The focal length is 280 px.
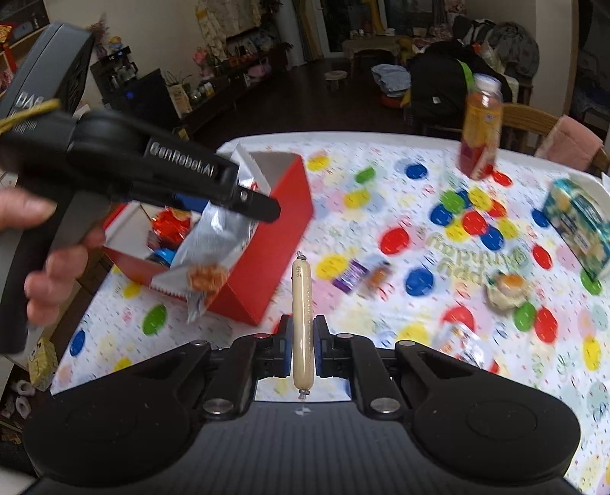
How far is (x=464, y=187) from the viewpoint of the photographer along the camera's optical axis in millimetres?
417

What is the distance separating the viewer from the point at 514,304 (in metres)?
0.250

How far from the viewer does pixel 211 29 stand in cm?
239.4

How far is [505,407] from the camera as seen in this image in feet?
0.150

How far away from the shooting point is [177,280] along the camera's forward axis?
0.586ft

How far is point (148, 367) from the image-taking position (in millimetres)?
70

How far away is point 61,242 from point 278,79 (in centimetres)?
419.8

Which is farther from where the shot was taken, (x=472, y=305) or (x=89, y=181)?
(x=472, y=305)

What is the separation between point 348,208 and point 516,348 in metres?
0.312

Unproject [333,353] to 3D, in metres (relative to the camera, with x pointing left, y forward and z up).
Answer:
(-0.011, 0.094, -0.034)

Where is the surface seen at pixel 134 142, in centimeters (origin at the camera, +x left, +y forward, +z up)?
(7.0, 9.9, 4.7)

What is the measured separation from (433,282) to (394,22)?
4.764 metres

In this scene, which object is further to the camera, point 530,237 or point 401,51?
point 401,51

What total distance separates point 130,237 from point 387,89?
2.457 meters

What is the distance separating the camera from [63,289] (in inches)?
4.48

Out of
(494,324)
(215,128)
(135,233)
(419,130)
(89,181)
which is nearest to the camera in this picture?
(89,181)

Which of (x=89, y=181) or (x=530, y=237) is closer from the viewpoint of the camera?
(x=89, y=181)

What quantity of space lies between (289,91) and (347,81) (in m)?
0.708

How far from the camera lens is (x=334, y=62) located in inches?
145.22

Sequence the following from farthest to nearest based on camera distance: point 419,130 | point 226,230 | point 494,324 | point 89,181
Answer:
point 419,130, point 494,324, point 226,230, point 89,181

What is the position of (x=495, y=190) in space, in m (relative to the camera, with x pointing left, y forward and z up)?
(-0.334, 0.400, 0.110)

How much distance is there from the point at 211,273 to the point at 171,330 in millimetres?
228

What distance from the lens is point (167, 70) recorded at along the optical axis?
2.193m
